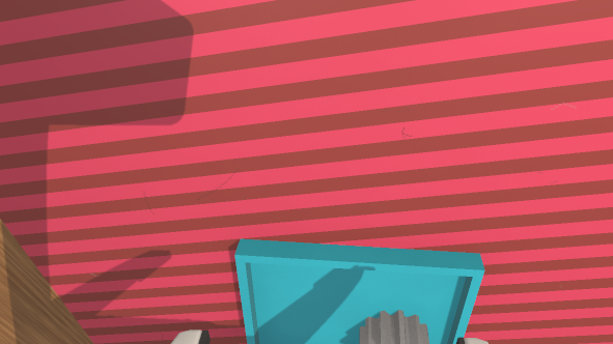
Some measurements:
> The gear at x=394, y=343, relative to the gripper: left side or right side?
Right.
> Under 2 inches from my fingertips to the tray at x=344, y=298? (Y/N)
N.
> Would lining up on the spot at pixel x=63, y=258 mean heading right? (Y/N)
N.
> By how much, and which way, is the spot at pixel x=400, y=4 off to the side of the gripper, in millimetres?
21 millimetres right.
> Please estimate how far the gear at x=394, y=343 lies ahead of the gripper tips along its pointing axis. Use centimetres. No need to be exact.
5 centimetres.
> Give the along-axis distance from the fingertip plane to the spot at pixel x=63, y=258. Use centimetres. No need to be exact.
8 centimetres.
